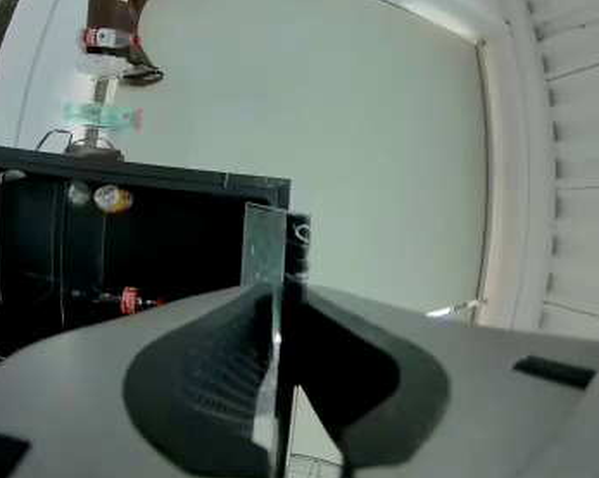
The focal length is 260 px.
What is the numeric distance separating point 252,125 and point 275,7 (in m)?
0.583

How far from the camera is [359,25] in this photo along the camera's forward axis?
1011 mm

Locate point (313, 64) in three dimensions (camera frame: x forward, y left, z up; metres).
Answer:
(0.971, -0.077, 0.755)

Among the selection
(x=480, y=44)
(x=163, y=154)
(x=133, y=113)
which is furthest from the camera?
(x=480, y=44)

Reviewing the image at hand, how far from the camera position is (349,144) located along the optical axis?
110.9cm

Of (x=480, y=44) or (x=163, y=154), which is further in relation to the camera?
(x=480, y=44)

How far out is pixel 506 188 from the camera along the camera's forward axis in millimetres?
1448

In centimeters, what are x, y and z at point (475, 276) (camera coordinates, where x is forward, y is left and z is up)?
(160.7, -113.5, -29.8)

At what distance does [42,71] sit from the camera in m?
0.482

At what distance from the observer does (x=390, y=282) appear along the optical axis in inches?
52.75

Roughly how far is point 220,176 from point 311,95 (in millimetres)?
816

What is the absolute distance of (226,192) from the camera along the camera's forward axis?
0.397 m

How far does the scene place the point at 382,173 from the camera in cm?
119.9

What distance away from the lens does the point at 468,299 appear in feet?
5.312

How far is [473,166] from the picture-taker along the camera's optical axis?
1.445m

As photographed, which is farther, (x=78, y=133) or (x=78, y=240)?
(x=78, y=133)

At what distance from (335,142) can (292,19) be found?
609 millimetres

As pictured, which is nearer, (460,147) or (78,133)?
(78,133)

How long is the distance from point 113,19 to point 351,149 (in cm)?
108.3

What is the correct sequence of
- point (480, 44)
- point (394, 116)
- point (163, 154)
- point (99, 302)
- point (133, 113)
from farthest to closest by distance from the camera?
point (480, 44) > point (394, 116) > point (163, 154) > point (133, 113) > point (99, 302)

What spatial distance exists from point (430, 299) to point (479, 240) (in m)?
0.513

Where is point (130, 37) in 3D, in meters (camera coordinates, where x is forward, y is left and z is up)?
(0.566, 0.555, 0.627)

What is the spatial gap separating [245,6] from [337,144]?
751 mm
